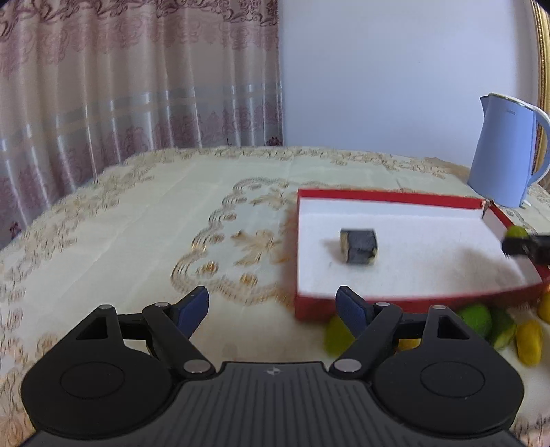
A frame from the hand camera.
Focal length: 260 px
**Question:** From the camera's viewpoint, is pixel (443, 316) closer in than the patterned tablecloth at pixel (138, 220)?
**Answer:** yes

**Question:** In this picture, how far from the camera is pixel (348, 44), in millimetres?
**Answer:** I'd say 918 millimeters.

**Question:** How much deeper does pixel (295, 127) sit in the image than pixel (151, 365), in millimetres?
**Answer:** About 1223 millimeters further away.

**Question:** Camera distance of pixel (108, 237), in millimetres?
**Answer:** About 302 millimeters from the camera.

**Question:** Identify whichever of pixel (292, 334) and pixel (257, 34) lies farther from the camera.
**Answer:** Pixel (257, 34) is the farther one.

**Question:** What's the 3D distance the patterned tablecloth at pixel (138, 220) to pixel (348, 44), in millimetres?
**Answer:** Roughly 1144 millimeters.

